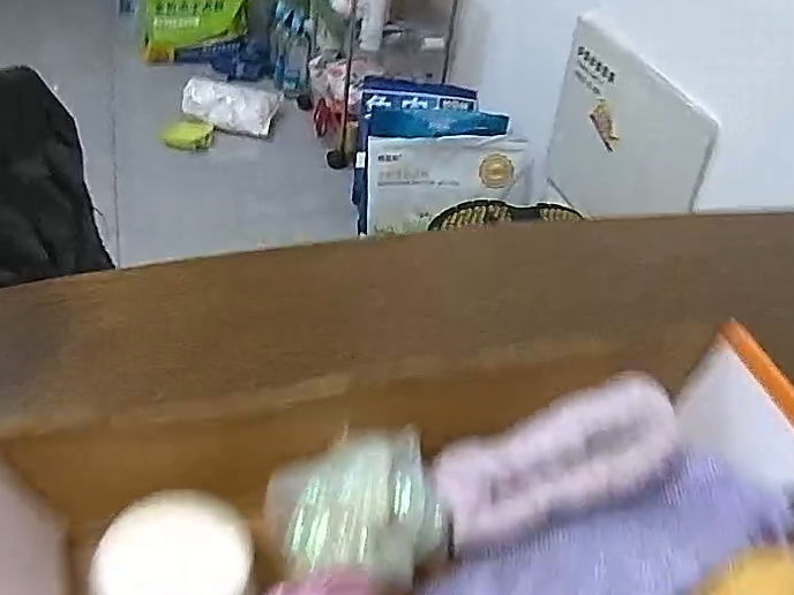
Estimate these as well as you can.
<question>To get the purple cloth at pixel (568, 575) onto the lilac rolled towel at pixel (556, 449), is the required image direction down or up?</question>
<answer>Up.</answer>
<question>To get the green-white packet over to the purple cloth at pixel (568, 575), would it have to go right or left in the image?</question>
<answer>Right.</answer>
<question>The green-white packet is the target. Which way does the lilac rolled towel at pixel (556, 449) have to move in the image to reach it, right or left?</question>
<answer>Left.</answer>
<question>Compared with 0.07 metres, is the lilac rolled towel at pixel (556, 449) narrower?</question>
<answer>Yes.</answer>
